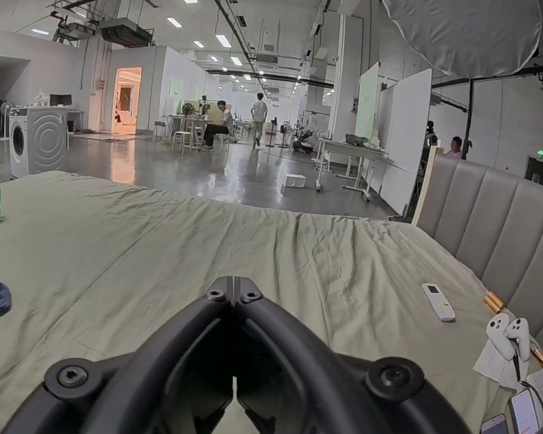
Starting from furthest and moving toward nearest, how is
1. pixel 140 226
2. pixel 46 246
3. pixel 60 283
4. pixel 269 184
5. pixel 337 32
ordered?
pixel 337 32
pixel 269 184
pixel 140 226
pixel 46 246
pixel 60 283

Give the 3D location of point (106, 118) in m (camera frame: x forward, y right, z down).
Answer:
(5.836, -5.322, -3.096)

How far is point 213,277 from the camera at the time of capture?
509 mm

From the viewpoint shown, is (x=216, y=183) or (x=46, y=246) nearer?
(x=46, y=246)

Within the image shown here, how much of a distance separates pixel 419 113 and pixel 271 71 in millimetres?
5852

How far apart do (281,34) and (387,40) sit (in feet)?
11.344

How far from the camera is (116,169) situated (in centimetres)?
294.1

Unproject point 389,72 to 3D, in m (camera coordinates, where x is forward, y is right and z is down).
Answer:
(5.107, 3.386, -3.722)

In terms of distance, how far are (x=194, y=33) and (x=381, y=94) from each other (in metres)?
6.299

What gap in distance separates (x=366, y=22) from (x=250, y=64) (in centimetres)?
386.3

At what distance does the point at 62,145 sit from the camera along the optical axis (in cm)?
186.0

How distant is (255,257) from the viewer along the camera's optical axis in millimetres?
620

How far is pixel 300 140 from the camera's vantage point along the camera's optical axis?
682.9 centimetres

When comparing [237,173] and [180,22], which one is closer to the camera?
[237,173]

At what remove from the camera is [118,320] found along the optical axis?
0.325 meters

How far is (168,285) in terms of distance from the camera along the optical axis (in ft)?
1.471

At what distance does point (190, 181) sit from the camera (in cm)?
301.3

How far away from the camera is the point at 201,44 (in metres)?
6.213

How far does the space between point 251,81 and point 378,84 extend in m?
4.320

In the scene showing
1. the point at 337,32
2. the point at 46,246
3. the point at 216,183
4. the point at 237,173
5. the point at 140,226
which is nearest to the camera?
the point at 46,246

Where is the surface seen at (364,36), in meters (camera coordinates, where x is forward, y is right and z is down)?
(4.547, 2.611, -4.430)

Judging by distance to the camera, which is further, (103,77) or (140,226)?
(103,77)

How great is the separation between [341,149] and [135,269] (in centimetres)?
324.0
